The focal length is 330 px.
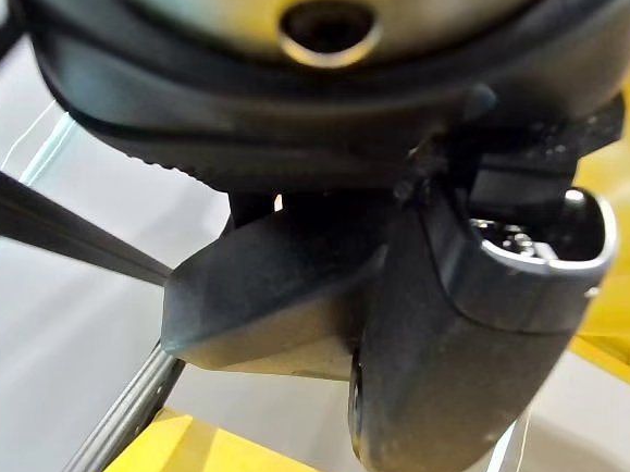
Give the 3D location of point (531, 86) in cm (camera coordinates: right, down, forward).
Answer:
(3.2, -2.2, 4.9)

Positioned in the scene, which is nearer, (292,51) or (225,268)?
(292,51)

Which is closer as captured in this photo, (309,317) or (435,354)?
(435,354)

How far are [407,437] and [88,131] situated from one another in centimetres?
8.9

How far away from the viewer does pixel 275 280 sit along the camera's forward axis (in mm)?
93

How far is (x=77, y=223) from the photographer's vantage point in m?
0.135

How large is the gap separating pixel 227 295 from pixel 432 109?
7.8cm

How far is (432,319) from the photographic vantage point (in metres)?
0.059

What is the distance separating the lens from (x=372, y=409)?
75mm

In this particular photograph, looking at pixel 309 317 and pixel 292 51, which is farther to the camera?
pixel 309 317

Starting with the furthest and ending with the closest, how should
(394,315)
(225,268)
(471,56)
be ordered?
(225,268)
(394,315)
(471,56)

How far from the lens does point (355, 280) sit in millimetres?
82

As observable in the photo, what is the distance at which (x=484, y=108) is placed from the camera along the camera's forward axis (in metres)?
0.052

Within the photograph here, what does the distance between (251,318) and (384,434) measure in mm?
45

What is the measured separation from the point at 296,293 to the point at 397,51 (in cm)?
6.0

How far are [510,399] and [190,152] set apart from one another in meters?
0.077

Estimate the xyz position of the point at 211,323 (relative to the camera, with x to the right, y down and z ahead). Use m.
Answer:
(-0.032, 0.028, 0.103)

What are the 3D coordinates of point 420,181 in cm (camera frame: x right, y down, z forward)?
(2.1, -1.1, 6.5)

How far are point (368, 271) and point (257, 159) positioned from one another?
0.038 metres

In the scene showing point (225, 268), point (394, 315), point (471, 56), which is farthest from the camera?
point (225, 268)

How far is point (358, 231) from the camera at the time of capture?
8.5 cm

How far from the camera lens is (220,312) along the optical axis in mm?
102

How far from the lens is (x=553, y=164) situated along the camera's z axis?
0.179 ft
